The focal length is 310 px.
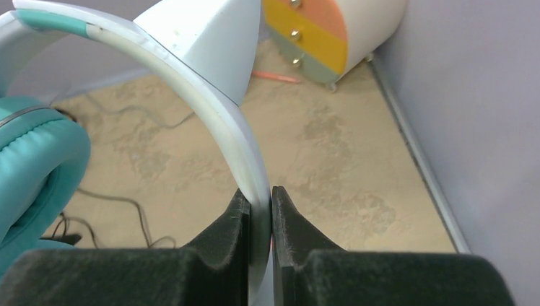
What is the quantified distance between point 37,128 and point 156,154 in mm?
611

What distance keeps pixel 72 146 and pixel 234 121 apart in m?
0.07

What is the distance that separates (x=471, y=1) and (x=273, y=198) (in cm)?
44.7

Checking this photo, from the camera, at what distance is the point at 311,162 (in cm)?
63.8

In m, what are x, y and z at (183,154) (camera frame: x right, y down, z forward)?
(-0.193, 0.003, 0.698)

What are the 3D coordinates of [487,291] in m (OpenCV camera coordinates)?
(0.023, 0.015, 0.033)

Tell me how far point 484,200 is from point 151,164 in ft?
2.09

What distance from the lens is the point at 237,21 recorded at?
116mm

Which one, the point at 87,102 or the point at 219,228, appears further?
the point at 87,102

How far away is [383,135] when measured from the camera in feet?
2.09

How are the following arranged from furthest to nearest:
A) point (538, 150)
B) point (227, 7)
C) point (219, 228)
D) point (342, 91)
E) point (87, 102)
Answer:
point (87, 102)
point (342, 91)
point (538, 150)
point (227, 7)
point (219, 228)

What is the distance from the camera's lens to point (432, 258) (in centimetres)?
3.4

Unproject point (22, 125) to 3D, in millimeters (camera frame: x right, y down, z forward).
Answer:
(-94, -10, 117)

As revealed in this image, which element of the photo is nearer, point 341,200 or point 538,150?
point 538,150

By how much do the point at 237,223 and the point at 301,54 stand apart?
0.61 metres

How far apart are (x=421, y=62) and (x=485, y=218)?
29.0 centimetres

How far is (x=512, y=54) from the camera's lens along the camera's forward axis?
366mm

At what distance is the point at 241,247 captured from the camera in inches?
3.01

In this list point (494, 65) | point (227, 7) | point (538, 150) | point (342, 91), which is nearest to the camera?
point (227, 7)

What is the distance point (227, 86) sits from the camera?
0.12m

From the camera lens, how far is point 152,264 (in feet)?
0.11

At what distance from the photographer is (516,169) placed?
0.40m

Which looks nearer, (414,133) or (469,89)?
(469,89)
